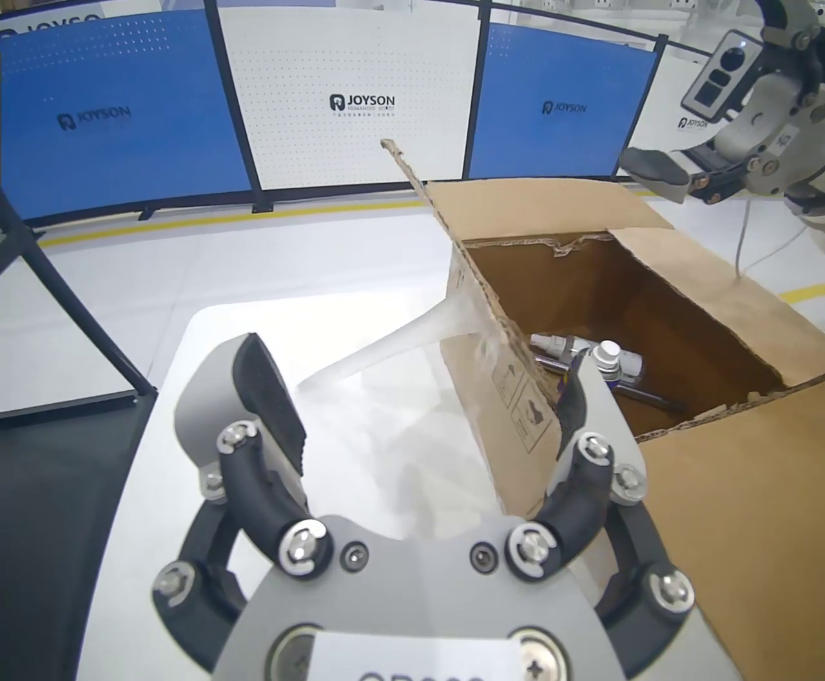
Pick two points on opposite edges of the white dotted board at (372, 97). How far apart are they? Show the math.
Physical size ≈ 143.8 cm
Edge pixels: (239, 98), (471, 97)
Apparent size = √((471 - 239)² + (98 - 97)²) = 232 px
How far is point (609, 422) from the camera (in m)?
0.091
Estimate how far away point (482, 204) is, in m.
0.364
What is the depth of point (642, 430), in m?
0.347
